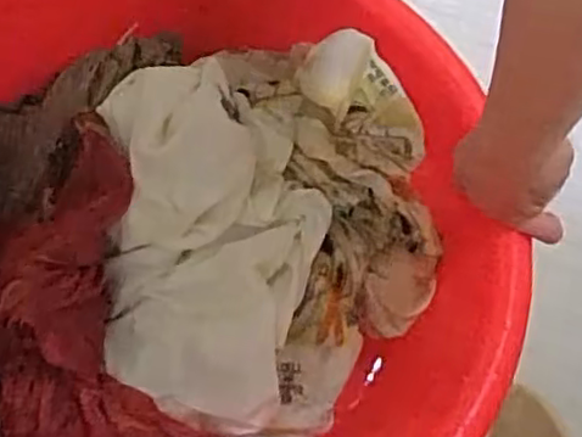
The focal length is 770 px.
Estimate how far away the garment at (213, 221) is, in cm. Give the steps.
Endpoints: (215, 55), (225, 428)
Actual size ≈ 28.1 cm
Size in pixels = √((225 − 215)² + (428 − 55)²) = 373 px
Depth = focal length × actual size / size in pixels = 770 × 28.1 / 373 = 58.0 cm
